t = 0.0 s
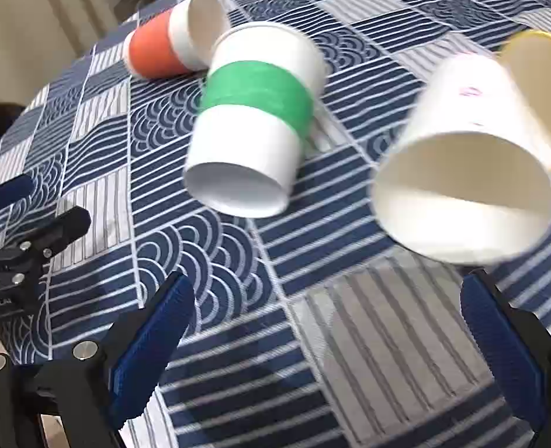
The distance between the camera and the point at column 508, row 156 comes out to 11 centimetres.
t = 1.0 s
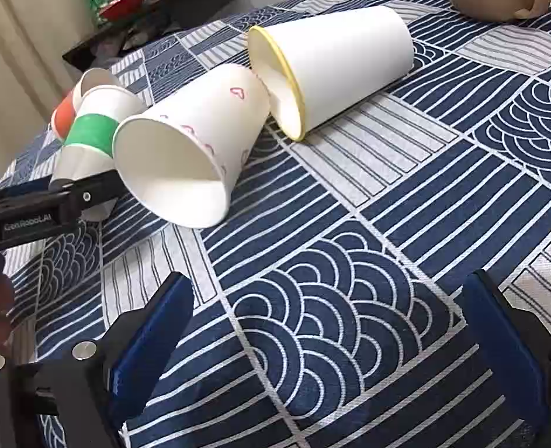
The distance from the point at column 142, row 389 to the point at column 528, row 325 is 10 centimetres.
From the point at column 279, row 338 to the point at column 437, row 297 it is 6 centimetres.
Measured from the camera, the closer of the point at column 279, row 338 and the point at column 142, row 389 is the point at column 142, row 389.
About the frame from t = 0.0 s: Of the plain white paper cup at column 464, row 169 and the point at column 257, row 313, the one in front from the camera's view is the plain white paper cup at column 464, row 169.
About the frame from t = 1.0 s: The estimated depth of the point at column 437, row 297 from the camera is 13 centimetres.
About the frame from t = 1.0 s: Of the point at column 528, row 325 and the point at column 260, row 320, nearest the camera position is the point at column 528, row 325.
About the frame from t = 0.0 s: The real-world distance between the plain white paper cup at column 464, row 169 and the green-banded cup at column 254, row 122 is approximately 10 centimetres.
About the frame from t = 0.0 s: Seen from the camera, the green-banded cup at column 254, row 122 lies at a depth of 16 centimetres.
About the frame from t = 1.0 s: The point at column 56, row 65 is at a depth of 108 centimetres.
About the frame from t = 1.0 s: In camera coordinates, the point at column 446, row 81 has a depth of 20 centimetres.
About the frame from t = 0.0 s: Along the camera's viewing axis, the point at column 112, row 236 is 22 centimetres out.
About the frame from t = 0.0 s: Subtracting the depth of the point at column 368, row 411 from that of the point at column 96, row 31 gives 87 centimetres.
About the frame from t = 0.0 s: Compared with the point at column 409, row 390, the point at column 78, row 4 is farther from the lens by 76 centimetres.
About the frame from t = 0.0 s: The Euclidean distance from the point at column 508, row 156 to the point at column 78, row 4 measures 128 centimetres.
